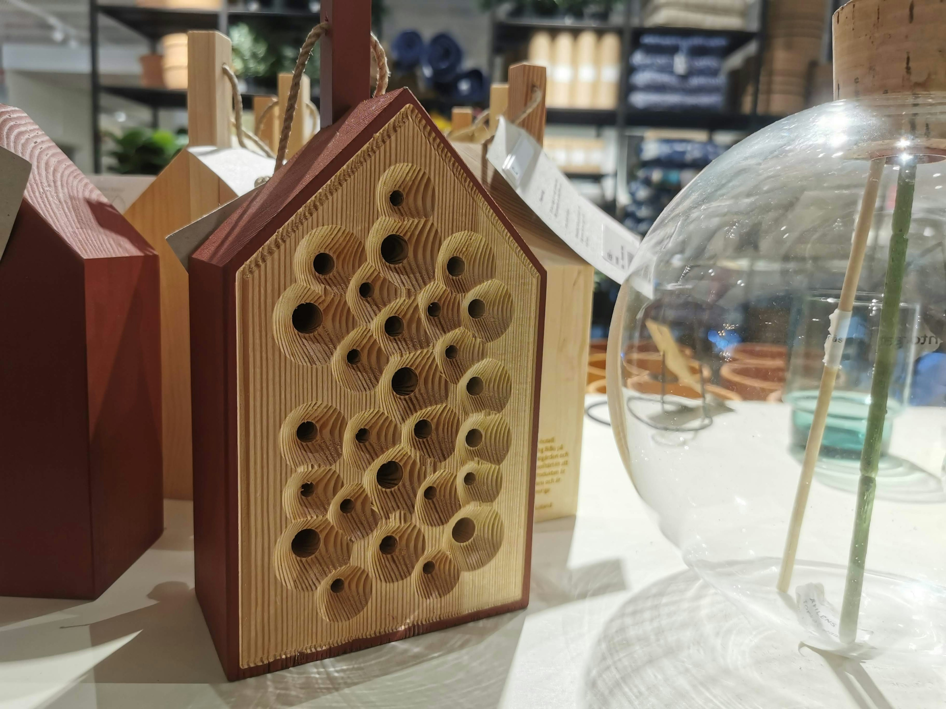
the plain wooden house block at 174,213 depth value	38.7 cm
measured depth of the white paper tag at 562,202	38.9 cm
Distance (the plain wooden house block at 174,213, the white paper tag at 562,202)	15.4 cm
